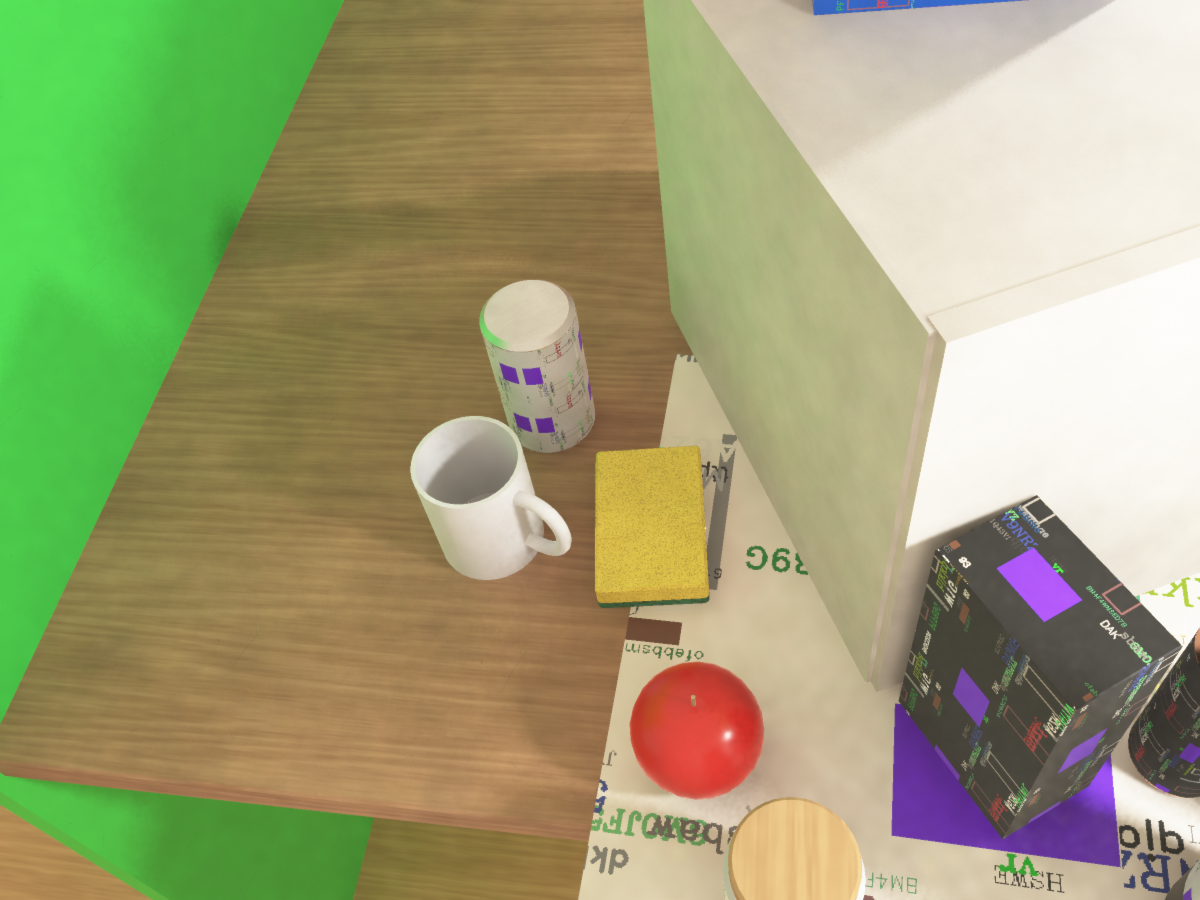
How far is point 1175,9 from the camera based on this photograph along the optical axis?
54.4 cm

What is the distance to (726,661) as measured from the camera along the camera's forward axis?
0.72 metres

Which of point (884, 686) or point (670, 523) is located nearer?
point (884, 686)

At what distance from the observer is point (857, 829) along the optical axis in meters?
0.65

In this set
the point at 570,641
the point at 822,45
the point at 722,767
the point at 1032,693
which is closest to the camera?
the point at 1032,693

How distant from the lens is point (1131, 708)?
548mm

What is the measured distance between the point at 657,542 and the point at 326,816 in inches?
29.56

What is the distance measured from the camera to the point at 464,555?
75.5 cm

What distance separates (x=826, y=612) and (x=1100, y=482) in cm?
21.2

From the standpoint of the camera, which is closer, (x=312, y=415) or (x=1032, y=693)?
(x=1032, y=693)

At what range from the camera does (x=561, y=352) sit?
0.75m

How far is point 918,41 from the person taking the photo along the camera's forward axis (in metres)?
0.55

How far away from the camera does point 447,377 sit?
0.89 metres

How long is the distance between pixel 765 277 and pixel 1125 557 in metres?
0.27

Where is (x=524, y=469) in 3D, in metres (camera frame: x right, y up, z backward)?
(-0.049, -0.013, -0.729)

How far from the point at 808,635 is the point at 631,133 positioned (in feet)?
1.76

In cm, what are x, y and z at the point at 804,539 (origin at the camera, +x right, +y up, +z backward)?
(13.3, -5.8, -73.2)
